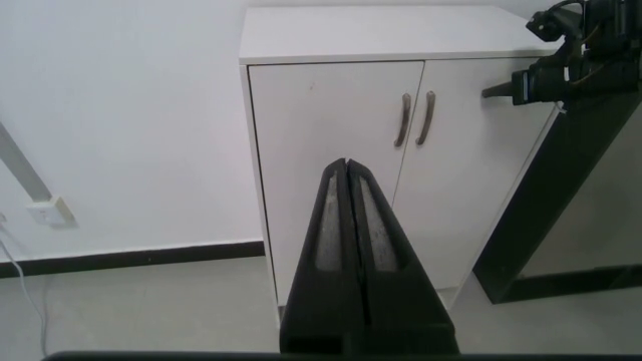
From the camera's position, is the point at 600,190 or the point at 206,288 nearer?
the point at 600,190

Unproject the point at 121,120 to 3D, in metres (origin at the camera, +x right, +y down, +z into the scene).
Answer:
(-0.479, -0.152, 0.788)

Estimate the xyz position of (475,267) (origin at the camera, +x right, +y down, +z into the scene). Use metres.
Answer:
(0.531, 0.284, 1.103)

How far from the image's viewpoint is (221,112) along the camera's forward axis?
2.638ft

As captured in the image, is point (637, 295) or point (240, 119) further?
point (637, 295)

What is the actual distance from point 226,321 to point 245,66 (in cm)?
84.1

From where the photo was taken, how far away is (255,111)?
0.48m

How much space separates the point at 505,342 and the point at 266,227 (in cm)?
86.3

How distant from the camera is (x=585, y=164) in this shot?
682mm

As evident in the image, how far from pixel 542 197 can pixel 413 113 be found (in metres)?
0.50

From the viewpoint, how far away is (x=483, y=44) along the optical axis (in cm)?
50.4

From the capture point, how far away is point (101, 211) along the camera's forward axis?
0.96 m

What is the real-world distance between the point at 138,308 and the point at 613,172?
132.1 centimetres

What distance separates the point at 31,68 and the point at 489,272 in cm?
131.8

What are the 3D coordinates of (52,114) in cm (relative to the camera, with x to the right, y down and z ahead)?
(-62.4, -16.1, 75.9)

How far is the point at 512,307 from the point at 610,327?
31.1cm

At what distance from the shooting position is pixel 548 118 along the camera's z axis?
58.3 centimetres

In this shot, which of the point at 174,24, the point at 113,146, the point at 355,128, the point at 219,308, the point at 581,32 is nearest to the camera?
the point at 581,32

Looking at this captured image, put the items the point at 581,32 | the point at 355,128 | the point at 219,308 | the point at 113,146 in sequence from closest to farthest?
the point at 581,32, the point at 355,128, the point at 113,146, the point at 219,308

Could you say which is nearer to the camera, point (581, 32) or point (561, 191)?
point (581, 32)

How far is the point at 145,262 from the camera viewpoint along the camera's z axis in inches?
43.75

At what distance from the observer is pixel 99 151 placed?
0.83 meters

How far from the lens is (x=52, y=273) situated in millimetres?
1097
